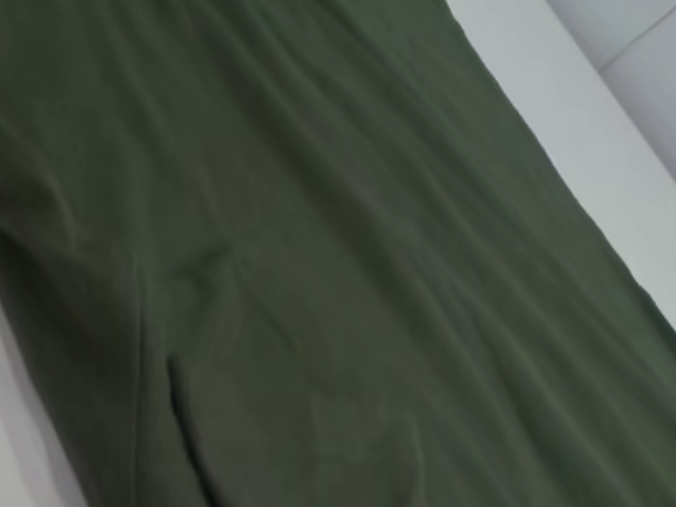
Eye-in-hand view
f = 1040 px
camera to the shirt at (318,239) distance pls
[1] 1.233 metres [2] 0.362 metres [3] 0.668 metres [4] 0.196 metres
2
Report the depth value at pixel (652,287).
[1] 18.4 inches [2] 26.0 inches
2
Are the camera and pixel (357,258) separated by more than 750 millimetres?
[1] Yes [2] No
2
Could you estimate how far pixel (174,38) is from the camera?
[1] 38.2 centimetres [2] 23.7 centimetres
1
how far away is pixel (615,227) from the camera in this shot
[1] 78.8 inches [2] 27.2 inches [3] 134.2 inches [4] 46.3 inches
2
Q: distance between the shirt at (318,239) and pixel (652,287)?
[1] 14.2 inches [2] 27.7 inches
1
